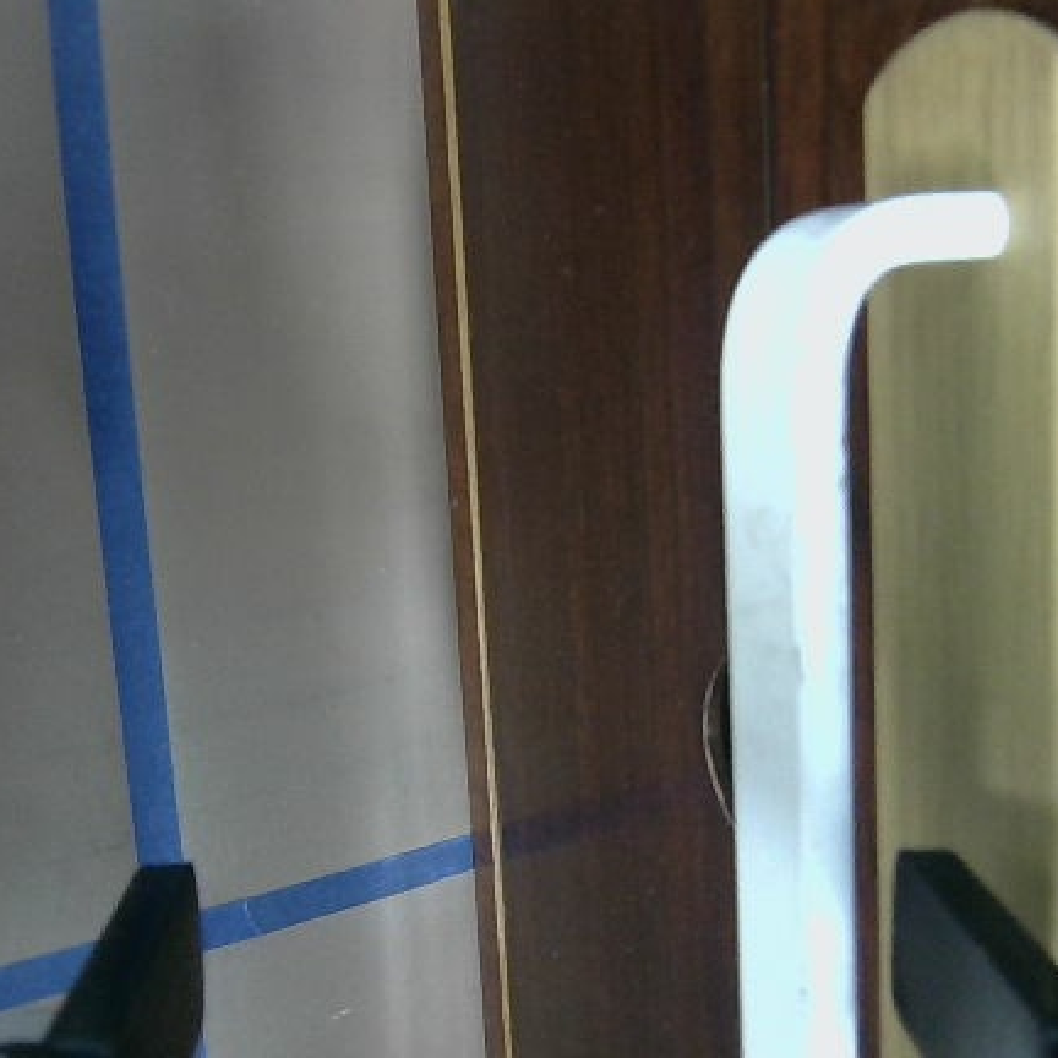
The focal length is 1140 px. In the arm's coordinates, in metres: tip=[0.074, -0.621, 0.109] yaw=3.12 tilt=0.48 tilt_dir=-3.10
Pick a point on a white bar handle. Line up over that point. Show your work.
White bar handle: at (794, 615)
Going straight down, the gripper lands at: (274, 687)
Error right in the picture ≈ 0.011 m
Error up in the picture ≈ 0.044 m
Picture right, in the arm's axes = (cos(yaw), sin(yaw)) = (cos(3.12), sin(3.12)) = (-1.000, 0.022)
Picture up, in the arm's axes = (-sin(yaw), cos(yaw)) = (-0.022, -1.000)
Move = error right × picture right + error up × picture up = 0.011 × (-1.000, 0.022) + 0.044 × (-0.022, -1.000) = (-0.012, -0.044) m
Goal = tip + move = (0.074, -0.621) + (-0.012, -0.044) = (0.062, -0.665) m
Length of the move = √((-0.012)² + (-0.044)²) = 0.046 m
Lined up before moving (within 0.02 m)? 0.046 ≥ 0.02, so no
